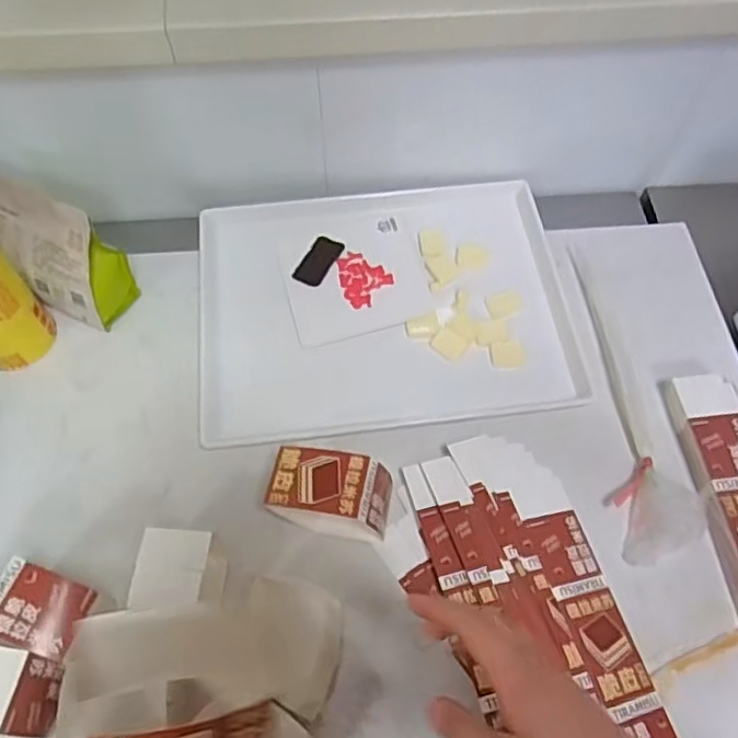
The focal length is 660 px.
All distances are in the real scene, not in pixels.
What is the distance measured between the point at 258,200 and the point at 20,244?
0.311m

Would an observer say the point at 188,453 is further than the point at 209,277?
No

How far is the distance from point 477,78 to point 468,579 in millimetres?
665

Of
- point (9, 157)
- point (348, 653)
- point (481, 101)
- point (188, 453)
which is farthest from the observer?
point (481, 101)

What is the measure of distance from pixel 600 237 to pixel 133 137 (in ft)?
1.942

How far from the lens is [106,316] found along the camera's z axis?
0.762 metres

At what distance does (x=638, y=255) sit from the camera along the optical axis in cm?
80.9

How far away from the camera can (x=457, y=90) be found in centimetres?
92.5

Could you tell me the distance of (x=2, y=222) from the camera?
28.26 inches

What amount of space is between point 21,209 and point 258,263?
262 mm

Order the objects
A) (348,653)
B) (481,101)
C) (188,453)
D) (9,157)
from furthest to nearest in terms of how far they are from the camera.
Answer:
(481,101), (9,157), (188,453), (348,653)

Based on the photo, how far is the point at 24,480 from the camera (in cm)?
68.8

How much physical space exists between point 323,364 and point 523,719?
45.6 centimetres

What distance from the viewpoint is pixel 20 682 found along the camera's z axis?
52.1 centimetres

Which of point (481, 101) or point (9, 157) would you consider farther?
point (481, 101)

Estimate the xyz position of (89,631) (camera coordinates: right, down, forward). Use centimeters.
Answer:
(-15.8, 14.8, 37.2)

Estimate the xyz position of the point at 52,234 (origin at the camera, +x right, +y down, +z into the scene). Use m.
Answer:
(-0.333, -0.141, 0.692)

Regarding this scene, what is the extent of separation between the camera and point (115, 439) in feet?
2.327

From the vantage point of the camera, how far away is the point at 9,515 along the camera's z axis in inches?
26.22

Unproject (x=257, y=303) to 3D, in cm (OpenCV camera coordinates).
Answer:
(-13.2, -7.7, 78.2)

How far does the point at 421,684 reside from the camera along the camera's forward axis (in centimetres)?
59.3

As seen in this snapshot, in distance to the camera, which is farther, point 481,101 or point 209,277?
point 481,101

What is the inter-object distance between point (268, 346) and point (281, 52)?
33.5 cm
